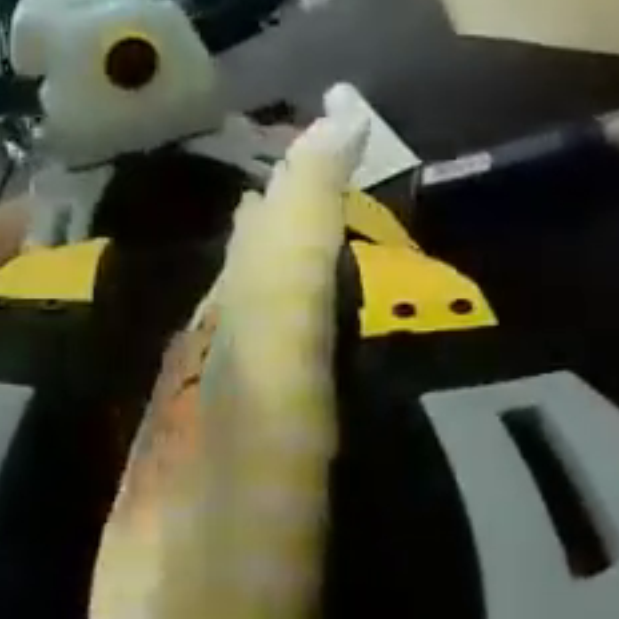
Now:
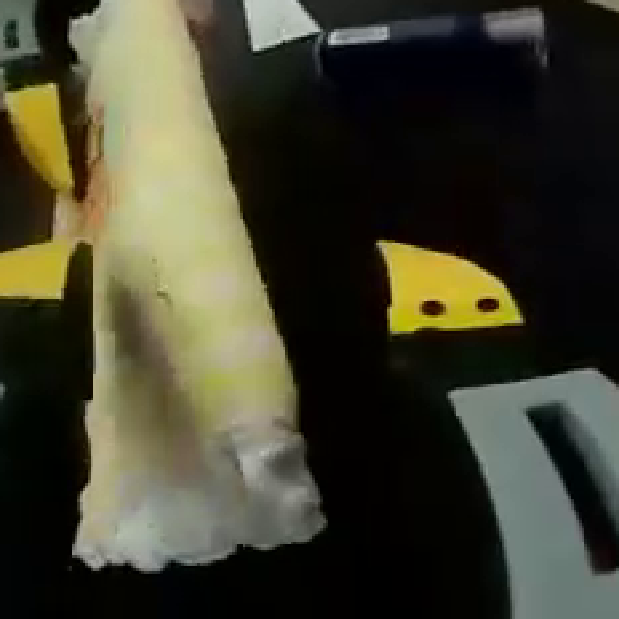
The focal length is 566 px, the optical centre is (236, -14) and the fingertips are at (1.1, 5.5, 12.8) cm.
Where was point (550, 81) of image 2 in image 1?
out of view
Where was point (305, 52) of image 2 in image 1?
[400, 193]
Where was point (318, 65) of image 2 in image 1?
[414, 208]
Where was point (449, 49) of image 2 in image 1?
[563, 165]
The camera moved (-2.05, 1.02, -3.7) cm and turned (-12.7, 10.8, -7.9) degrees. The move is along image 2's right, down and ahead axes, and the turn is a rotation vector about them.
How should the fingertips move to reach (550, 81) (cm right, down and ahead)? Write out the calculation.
Match in image 1: out of view, so can't triangulate
Depth ≈ 24.1 cm
Right of the camera ≈ 15.2 cm
Down from the camera ≈ 4.6 cm
From the fingertips = (right, down, depth) - fingertips = (15.2, 4.6, 24.1) - (1.1, 5.5, 12.8) = (14.1, -0.9, 11.3) cm
Is that point where the fingertips would close? no
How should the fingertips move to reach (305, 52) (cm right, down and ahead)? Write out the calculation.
Match in image 1: (400, 193)
Lens distortion: too large to triangulate
Depth ≈ 33.9 cm
Right of the camera = (x - centre x) · depth / focal length = (305 - 236) · 33.9 / 566 = 4.1 cm
Down from the camera = (y - centre y) · depth / focal length = (52 - (-14)) · 33.9 / 566 = 4.0 cm
From the fingertips = (right, down, depth) - fingertips = (4.1, 4.0, 33.9) - (1.1, 5.5, 12.8) = (3.0, -1.5, 21.1) cm
Is that point where the fingertips would close? no
